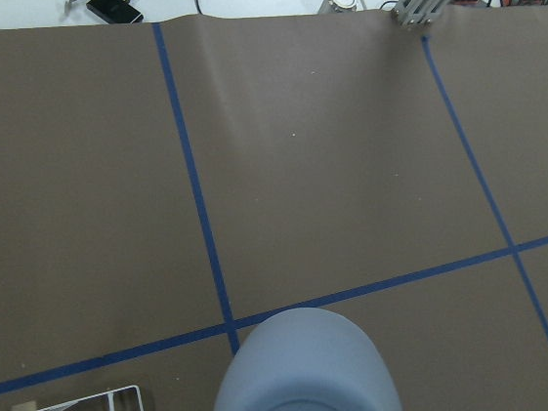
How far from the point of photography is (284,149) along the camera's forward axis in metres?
0.580

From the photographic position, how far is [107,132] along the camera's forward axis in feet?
1.738

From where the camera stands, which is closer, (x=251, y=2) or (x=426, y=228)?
(x=426, y=228)

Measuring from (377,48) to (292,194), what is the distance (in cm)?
27.9

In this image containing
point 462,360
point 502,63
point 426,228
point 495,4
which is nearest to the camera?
point 462,360

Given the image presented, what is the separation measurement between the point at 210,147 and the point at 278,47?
18.6 cm

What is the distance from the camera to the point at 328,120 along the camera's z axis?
0.611 m

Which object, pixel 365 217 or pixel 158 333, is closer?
pixel 158 333

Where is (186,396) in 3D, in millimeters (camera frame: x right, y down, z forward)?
(-89, 195, 462)

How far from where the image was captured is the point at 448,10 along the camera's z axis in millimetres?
737

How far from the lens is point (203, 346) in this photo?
18.97 inches

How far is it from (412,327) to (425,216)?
0.484 ft

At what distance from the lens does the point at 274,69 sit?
0.615m

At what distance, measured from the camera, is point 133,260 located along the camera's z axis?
49.1 centimetres

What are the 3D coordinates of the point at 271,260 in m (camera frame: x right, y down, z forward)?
(-0.003, 0.064, 0.530)

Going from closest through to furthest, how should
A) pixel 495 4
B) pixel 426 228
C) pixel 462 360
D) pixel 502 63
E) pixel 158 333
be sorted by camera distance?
pixel 158 333, pixel 462 360, pixel 426 228, pixel 502 63, pixel 495 4

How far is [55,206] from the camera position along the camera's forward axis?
48.9 cm

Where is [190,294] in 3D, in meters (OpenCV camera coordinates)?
(-0.091, 0.097, 0.496)

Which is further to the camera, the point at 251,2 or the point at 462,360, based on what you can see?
the point at 251,2

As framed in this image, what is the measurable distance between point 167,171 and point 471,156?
42.7cm

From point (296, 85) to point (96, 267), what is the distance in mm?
344

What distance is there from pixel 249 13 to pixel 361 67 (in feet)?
0.783

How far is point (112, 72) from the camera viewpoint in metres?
0.555
